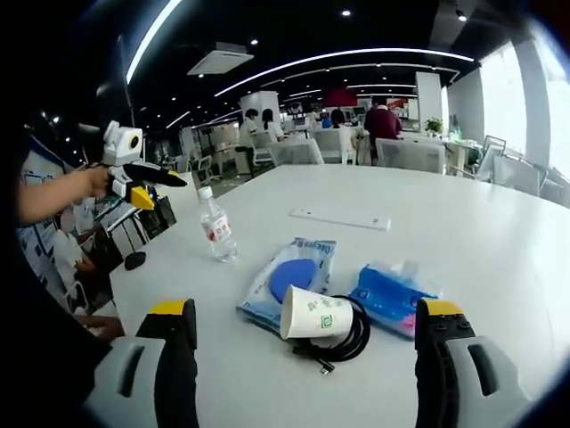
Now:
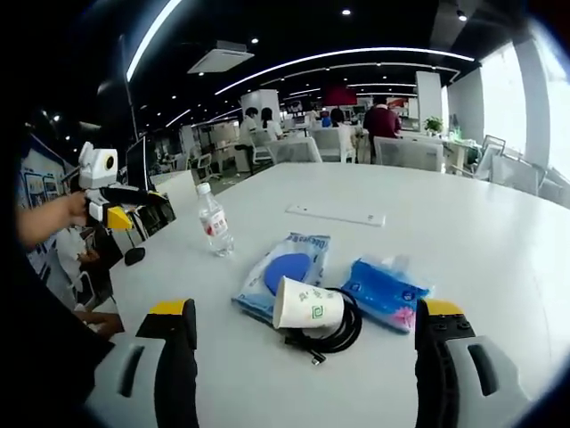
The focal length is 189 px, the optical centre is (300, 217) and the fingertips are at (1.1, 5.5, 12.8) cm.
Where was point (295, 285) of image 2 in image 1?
[303, 294]
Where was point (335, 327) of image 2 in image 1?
[343, 336]
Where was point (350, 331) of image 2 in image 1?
[359, 339]
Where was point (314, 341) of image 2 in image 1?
[323, 350]
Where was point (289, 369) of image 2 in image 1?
[295, 378]
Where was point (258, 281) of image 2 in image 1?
[263, 288]
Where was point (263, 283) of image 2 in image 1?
[268, 290]
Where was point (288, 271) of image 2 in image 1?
[294, 278]
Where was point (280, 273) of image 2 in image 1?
[287, 280]
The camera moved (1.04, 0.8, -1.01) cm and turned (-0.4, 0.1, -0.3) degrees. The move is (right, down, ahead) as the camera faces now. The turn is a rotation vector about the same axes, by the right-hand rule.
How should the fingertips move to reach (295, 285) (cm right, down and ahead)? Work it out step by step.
Match in image 1: (303, 294)
Lens distortion: small
Corrected for the turn = (303, 294) rotated by (0.4, -0.1, 0.3) degrees = (302, 292)
Disparity in x = 302 - 295 = 7 px, too small to triangulate
Depth by eye ≈ 24.0 cm
Right of the camera ≈ -0.7 cm
Down from the camera ≈ 9.0 cm
Offset = (right, down, depth) - fingertips = (-0.7, 9.0, 24.0) - (1.1, 5.5, 12.8) = (-1.8, 3.5, 11.2) cm
Would the fingertips close on that exact spot? no
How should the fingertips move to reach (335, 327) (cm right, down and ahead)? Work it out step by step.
Match in image 1: (343, 336)
Lens distortion: too large to triangulate
Depth by eye ≈ 25.7 cm
Right of the camera ≈ 5.4 cm
Down from the camera ≈ 17.3 cm
Offset = (right, down, depth) - fingertips = (5.4, 17.3, 25.7) - (1.1, 5.5, 12.8) = (4.3, 11.8, 12.9) cm
Would the fingertips close on that exact spot? no
